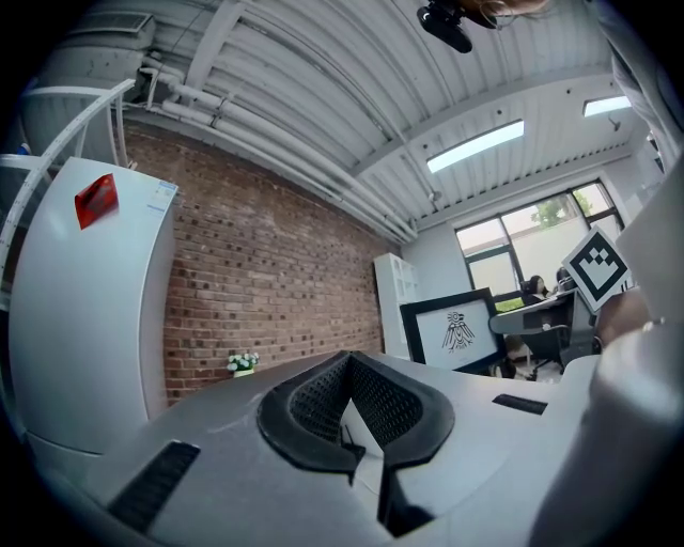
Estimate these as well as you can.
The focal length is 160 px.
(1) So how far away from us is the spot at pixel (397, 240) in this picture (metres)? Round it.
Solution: ~3.1 m.
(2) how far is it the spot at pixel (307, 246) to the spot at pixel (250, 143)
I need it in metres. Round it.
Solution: ~1.0 m.
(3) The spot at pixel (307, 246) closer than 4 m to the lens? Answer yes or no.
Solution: Yes.
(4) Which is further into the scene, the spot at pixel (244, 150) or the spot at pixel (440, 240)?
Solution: The spot at pixel (440, 240).
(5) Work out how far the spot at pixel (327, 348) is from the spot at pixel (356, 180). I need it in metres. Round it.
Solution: ~1.9 m.
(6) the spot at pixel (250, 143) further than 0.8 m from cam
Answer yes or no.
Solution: Yes.
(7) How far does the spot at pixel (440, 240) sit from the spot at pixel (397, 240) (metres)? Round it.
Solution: ~0.8 m.
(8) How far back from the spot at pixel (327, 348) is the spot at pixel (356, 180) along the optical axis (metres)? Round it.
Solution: ~0.4 m.
